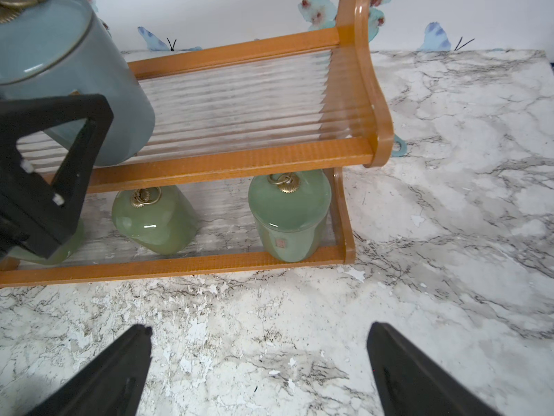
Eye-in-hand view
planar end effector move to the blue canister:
Left 4.6 inches and up 4.1 inches
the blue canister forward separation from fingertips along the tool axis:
3.3 inches
